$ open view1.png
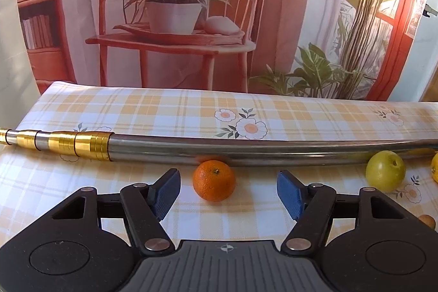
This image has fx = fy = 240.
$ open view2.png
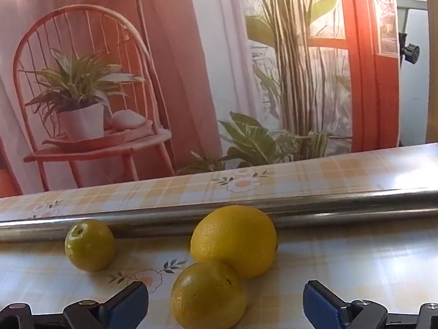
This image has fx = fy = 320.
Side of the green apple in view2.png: left.
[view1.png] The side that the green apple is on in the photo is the right.
